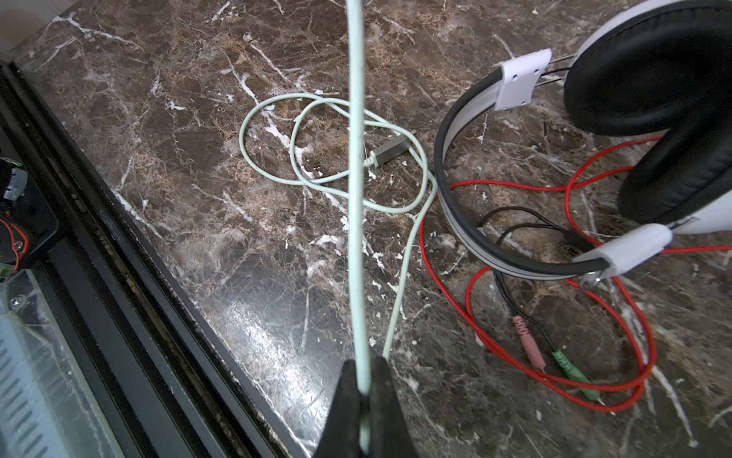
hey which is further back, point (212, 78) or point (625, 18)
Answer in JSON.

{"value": "point (212, 78)"}

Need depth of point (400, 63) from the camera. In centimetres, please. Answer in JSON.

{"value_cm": 29.4}

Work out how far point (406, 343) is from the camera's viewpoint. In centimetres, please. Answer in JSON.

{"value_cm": 20.3}

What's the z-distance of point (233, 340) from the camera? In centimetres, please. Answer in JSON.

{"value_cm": 21.7}

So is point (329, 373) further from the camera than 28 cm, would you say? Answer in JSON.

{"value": false}

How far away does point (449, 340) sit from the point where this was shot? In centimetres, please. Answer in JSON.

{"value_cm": 20.1}

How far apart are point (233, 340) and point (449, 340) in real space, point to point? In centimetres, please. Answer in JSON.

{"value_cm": 17.8}

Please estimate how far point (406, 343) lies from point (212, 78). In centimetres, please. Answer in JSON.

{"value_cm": 35.6}

